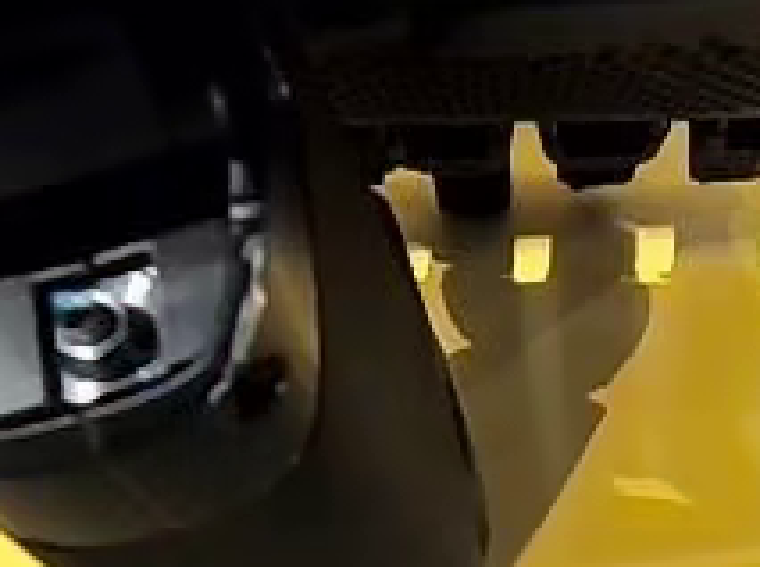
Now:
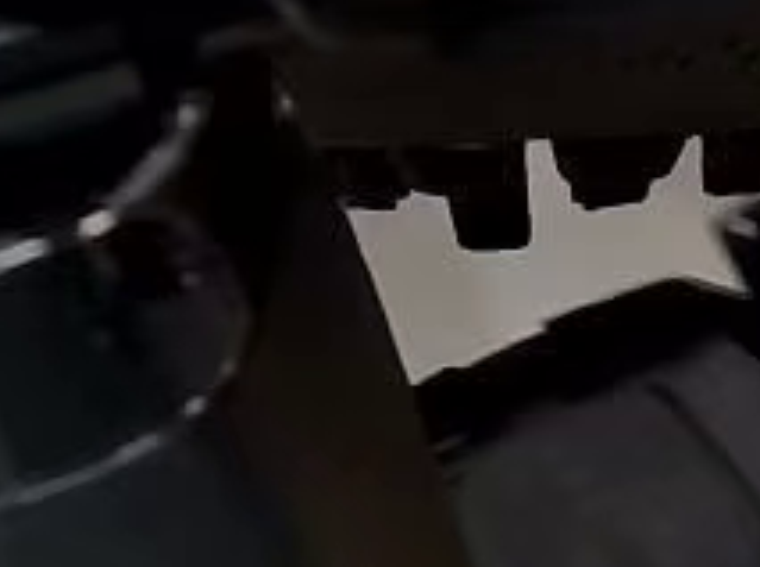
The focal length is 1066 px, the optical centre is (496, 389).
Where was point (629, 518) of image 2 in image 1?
hidden
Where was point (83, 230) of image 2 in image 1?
on the gripper
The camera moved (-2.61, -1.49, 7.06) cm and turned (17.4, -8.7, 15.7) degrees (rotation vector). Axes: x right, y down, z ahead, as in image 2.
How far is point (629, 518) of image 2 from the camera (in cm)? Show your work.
Match in image 1: hidden, so can't triangulate
Depth ≈ 20.6 cm
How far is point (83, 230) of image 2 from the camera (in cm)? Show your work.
Match in image 1: it moves with the camera, so can't triangulate
Depth ≈ 4.7 cm
